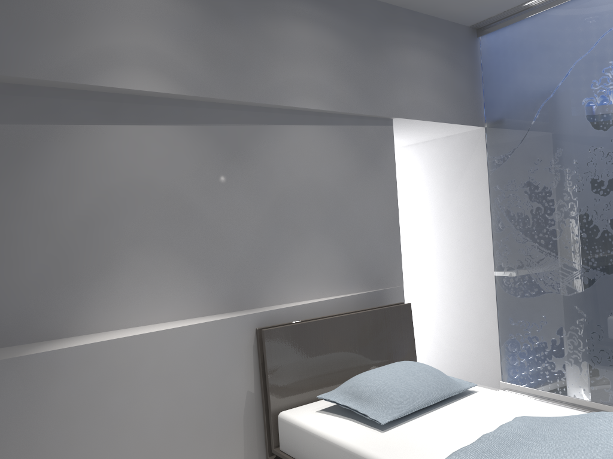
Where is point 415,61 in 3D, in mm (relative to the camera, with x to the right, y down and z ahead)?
(741, -1138, 3598)

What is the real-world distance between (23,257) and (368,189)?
1.97 metres

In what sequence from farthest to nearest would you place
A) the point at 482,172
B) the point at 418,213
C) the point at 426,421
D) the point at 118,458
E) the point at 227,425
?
1. the point at 418,213
2. the point at 482,172
3. the point at 227,425
4. the point at 426,421
5. the point at 118,458

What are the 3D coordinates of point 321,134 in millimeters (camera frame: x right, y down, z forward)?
(87, -563, 3148)

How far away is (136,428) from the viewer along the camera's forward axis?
2261mm

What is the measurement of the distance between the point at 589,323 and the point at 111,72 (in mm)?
3187

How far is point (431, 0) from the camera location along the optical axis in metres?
3.47

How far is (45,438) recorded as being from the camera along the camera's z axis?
203 cm

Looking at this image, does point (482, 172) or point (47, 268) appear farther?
point (482, 172)

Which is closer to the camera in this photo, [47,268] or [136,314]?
[47,268]

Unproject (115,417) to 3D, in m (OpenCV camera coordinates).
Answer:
(-0.79, 0.78, 2.21)

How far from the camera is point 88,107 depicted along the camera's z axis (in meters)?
2.41

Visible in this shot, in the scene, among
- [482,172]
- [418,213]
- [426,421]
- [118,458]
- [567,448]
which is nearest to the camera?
[567,448]

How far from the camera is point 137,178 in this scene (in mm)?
2519

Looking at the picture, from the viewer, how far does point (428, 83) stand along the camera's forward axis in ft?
12.0

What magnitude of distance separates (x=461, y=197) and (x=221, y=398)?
8.53ft

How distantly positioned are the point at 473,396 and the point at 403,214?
7.74 feet

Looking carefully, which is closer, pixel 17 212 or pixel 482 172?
pixel 17 212

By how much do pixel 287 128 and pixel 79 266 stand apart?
134 centimetres

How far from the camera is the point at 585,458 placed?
6.00 ft

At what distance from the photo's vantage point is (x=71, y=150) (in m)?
2.36

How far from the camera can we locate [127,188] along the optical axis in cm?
249

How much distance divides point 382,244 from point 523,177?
3.96 feet
